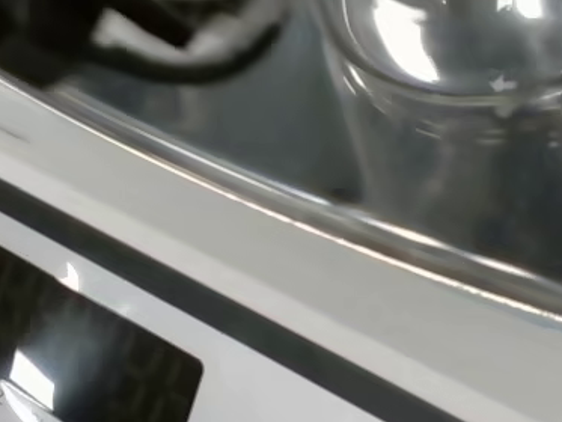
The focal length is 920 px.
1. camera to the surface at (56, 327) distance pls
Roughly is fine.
approximately 18 cm
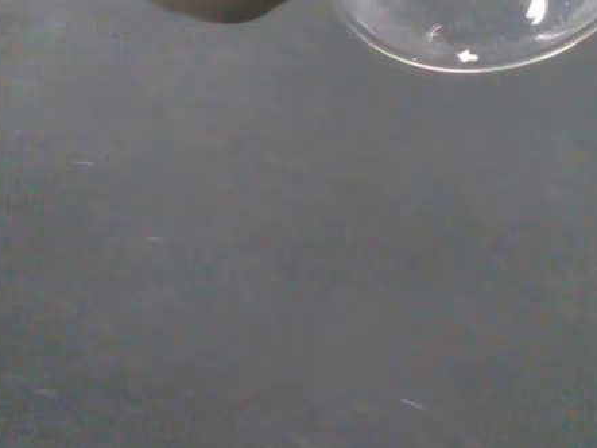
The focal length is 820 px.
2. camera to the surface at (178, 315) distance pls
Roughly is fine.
approximately 31 cm
